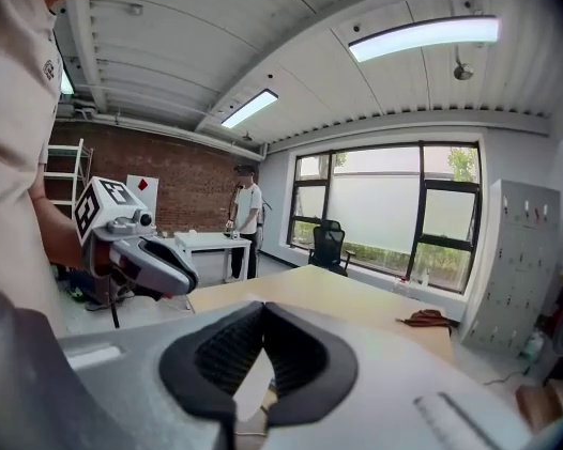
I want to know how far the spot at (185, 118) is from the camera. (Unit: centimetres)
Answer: 268.4 centimetres
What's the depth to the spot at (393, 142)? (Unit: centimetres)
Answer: 247.8 centimetres
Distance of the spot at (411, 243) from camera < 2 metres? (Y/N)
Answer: N
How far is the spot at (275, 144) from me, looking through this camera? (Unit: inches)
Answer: 157.7 inches
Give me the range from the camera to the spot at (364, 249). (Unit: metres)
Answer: 3.048 metres
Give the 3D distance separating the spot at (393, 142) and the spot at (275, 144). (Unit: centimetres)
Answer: 274.3 centimetres
